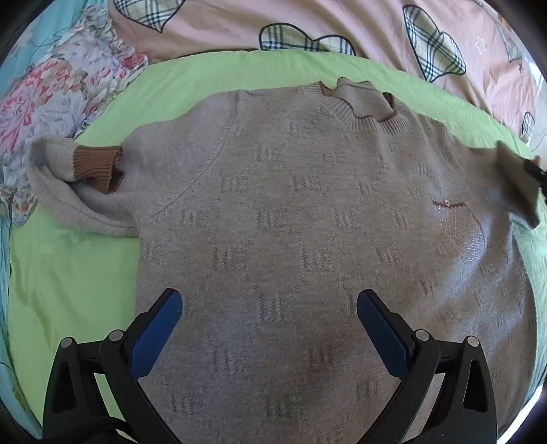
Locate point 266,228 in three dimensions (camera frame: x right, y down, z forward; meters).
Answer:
(-0.003, -0.001, 0.166)

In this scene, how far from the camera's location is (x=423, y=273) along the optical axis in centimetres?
14.7

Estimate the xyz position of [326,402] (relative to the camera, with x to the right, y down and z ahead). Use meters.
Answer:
(0.038, 0.117, 0.104)

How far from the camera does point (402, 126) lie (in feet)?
0.783

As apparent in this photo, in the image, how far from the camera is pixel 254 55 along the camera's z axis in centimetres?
32.1

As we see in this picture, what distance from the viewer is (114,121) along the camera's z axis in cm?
26.2

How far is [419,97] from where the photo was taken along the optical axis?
0.987 feet

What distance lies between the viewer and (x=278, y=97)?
0.801 ft

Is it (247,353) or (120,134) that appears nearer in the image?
(247,353)

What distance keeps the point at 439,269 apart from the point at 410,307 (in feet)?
0.176

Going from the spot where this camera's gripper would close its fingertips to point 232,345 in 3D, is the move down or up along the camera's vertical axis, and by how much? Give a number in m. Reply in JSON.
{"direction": "down", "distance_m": 0.043}

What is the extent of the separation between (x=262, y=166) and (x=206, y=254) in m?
0.099

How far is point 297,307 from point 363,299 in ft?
0.180

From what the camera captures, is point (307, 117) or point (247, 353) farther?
point (307, 117)

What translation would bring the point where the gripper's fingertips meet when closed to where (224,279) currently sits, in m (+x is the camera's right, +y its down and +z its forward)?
(-0.032, 0.000, 0.015)

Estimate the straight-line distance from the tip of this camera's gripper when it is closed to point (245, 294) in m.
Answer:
0.022

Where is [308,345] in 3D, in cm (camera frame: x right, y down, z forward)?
(2.6, 7.8, 12.6)

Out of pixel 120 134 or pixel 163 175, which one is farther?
pixel 120 134

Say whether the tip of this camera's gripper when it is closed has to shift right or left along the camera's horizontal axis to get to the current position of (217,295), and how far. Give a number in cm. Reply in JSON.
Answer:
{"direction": "left", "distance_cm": 3.6}

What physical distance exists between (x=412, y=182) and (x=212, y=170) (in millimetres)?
222

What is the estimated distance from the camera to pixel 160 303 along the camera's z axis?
8.5cm

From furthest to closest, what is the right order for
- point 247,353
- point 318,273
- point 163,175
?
point 163,175, point 318,273, point 247,353

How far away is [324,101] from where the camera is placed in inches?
9.31

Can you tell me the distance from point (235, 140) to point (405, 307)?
229 millimetres

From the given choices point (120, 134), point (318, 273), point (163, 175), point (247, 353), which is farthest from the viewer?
point (120, 134)

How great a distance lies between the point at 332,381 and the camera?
11.2 cm

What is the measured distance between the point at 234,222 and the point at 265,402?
13.8 cm
